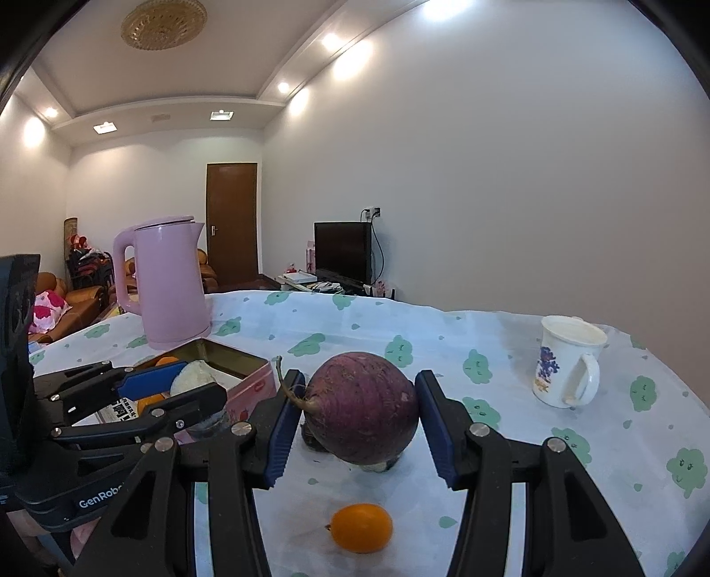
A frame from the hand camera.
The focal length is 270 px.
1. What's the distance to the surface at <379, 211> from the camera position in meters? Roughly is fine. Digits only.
1.9
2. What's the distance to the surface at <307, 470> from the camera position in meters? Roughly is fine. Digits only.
0.2
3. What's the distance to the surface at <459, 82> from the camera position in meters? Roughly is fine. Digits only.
1.1
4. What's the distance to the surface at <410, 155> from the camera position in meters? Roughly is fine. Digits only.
1.5
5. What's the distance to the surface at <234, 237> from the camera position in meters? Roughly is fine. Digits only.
4.0
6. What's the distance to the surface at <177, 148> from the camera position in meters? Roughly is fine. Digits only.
3.0
